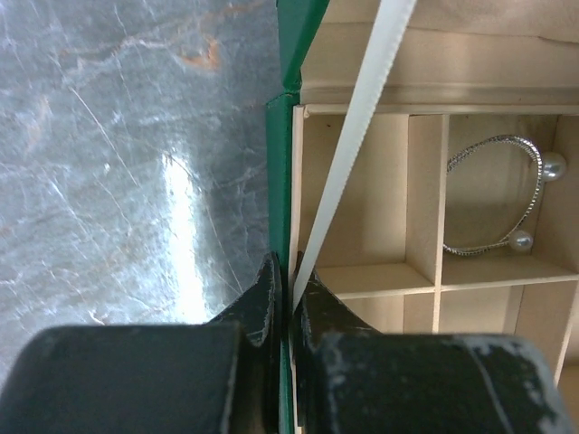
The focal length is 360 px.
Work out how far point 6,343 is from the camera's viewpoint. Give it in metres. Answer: Roughly 0.172m.
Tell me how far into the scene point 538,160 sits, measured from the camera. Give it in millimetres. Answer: Somewhere near 182mm.
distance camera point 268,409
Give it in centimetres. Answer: About 6.2cm.
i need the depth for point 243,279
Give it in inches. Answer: Its depth is about 7.3in.
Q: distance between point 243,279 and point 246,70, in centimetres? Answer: Just about 10.3cm.
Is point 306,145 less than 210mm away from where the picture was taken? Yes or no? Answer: Yes.
